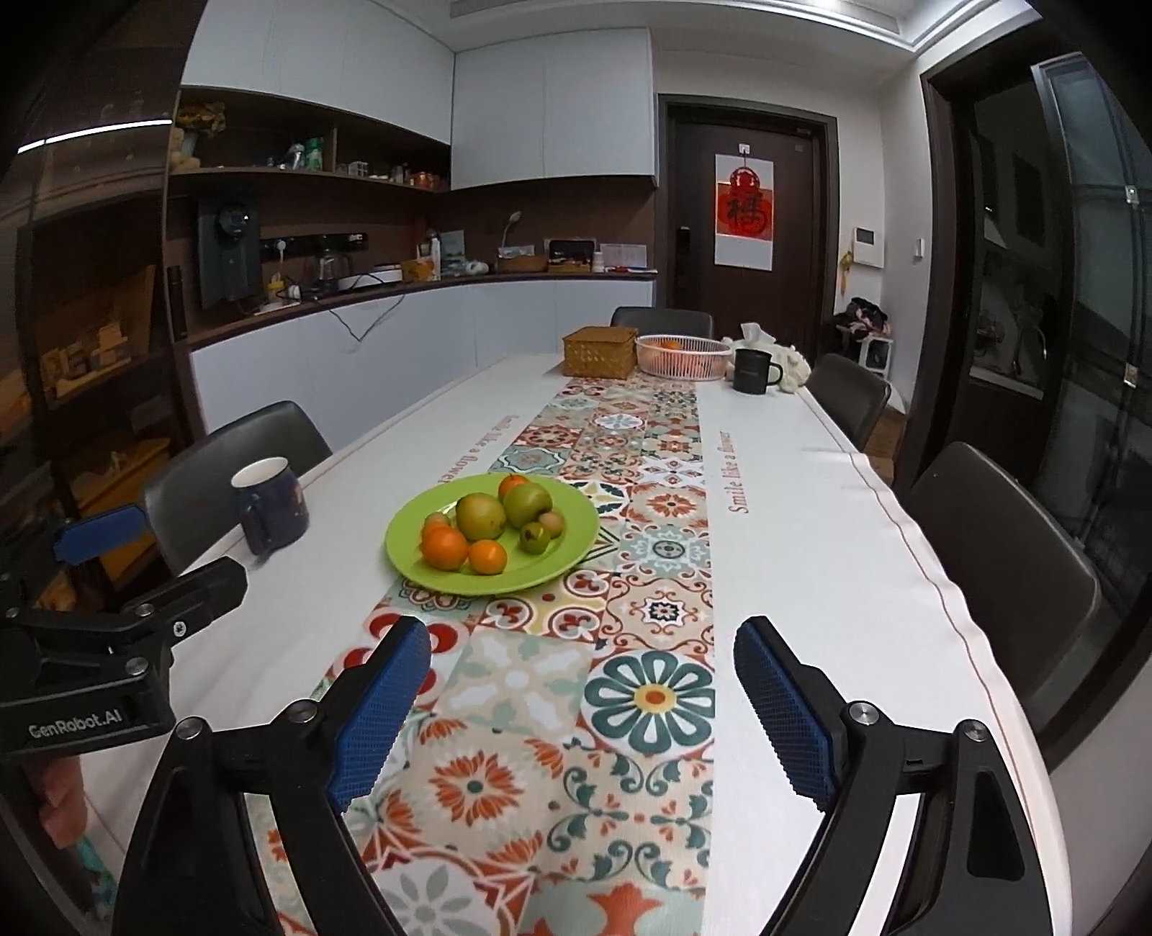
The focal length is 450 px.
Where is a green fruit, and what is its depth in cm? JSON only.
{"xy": [525, 502], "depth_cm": 44.1}
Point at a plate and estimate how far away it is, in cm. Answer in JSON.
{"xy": [525, 570], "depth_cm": 39.5}
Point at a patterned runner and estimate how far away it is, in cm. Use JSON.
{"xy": [541, 798], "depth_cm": 21.8}
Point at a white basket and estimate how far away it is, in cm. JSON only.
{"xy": [702, 358], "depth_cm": 100.9}
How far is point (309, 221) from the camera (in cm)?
132.3
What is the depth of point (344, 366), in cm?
125.6
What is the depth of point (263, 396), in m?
0.95
